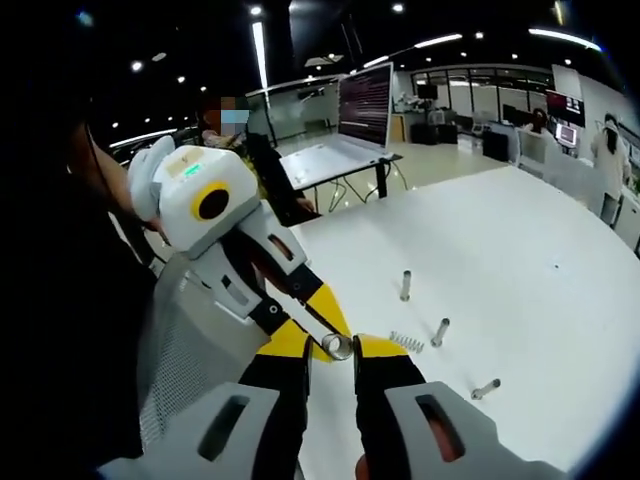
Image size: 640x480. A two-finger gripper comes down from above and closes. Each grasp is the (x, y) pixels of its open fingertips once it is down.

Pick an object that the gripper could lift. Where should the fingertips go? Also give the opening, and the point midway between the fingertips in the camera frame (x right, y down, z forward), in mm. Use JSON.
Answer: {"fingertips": [[394, 277], [418, 297]], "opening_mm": 56, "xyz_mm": [120, 66, 308]}

